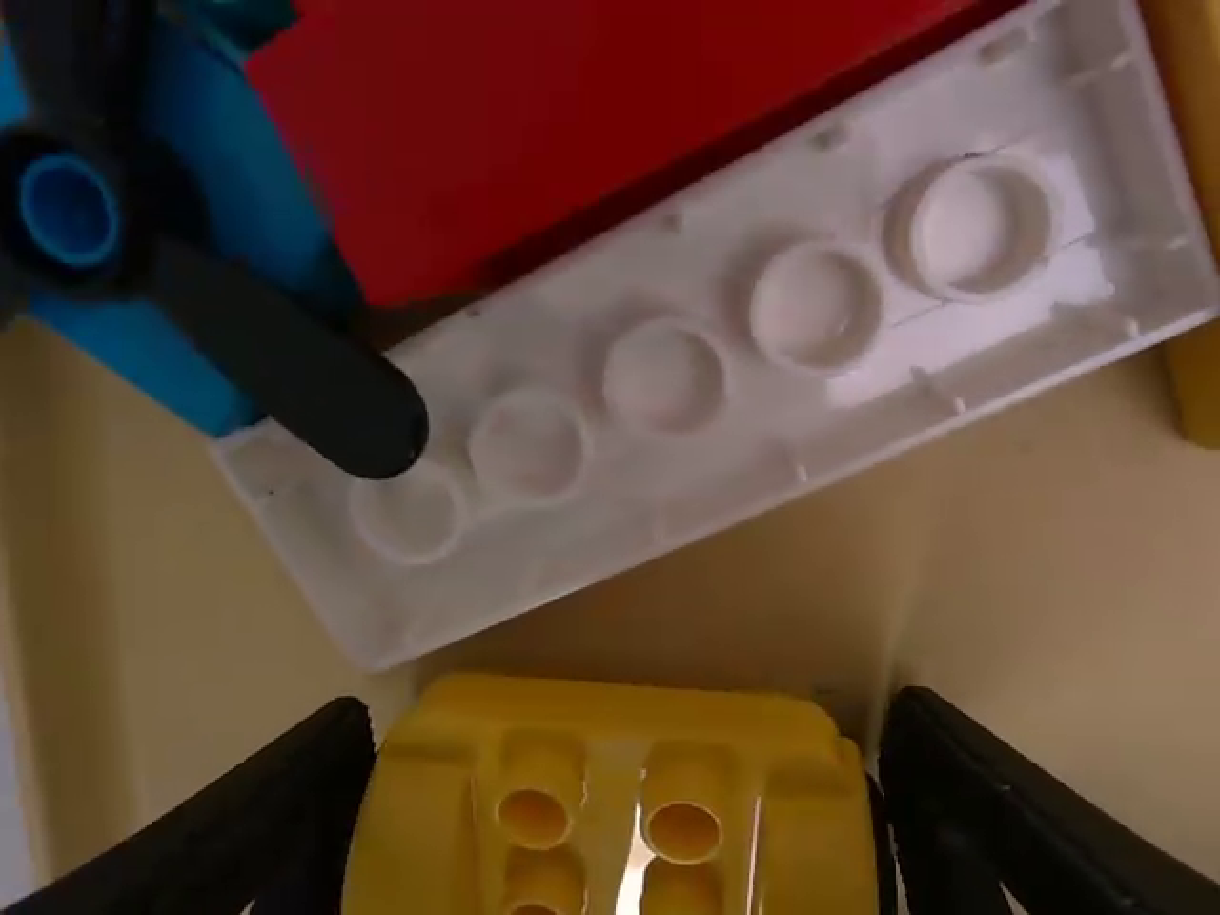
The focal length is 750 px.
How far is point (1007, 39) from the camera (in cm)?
6.3
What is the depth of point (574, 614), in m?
0.099
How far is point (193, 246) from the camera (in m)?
0.064
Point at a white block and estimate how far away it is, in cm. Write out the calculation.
Pixel: (706, 365)
Edges: (268, 538), (1176, 135)
Size in pixels = √((1176 − 268)² + (538 − 135)²) = 993 px
True size ≈ 9.6 cm
Distance from the camera = focal length × true size / size in pixels = 750 × 9.6 / 993 = 7.3 cm
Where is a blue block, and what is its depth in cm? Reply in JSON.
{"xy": [229, 153], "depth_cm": 6.6}
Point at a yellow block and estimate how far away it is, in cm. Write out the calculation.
Pixel: (609, 822)
Edges: (366, 793), (866, 793)
Size in pixels = 866 − 366 = 500 px
True size ≈ 5.3 cm
Distance from the camera = focal length × true size / size in pixels = 750 × 5.3 / 500 = 8.0 cm
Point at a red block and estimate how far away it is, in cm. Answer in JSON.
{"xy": [572, 113], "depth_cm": 5.1}
